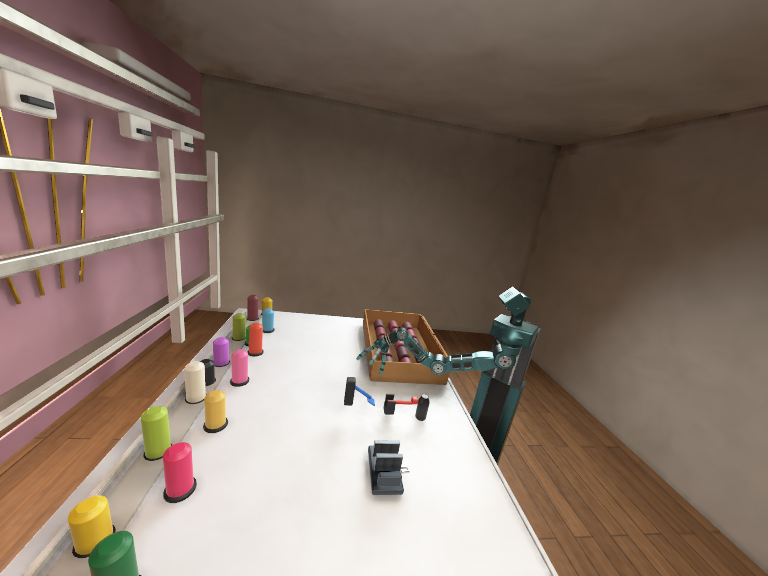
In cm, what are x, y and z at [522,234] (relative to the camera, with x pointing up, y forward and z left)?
(82.4, 454.0, -213.3)

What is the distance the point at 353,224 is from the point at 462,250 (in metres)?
1.695

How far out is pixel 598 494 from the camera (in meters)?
2.312

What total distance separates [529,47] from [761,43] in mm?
1123

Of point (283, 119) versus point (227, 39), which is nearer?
point (227, 39)

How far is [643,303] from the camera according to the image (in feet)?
9.404

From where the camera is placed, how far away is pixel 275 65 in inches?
112.34

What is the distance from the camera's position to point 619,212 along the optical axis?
3212 millimetres

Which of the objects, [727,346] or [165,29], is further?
[165,29]

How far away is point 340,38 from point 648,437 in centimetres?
424.2

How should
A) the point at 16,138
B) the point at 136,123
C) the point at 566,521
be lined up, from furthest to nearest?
1. the point at 566,521
2. the point at 136,123
3. the point at 16,138

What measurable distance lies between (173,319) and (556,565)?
292.0 cm

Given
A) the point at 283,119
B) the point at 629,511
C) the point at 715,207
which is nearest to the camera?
the point at 629,511

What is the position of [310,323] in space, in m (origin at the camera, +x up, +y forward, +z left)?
(-0.328, 2.726, 0.680)

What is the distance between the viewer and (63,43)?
4.055 feet

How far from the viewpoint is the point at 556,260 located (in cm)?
406.5

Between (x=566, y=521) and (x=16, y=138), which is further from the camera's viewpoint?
(x=566, y=521)

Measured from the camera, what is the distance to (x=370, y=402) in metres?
1.652

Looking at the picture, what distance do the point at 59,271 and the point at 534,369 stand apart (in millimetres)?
4714

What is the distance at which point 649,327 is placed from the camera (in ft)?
9.154

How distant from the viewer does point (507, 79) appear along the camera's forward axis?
238.8cm

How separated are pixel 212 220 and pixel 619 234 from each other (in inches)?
157.45

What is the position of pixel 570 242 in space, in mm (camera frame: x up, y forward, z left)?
(594, 3851, -2437)
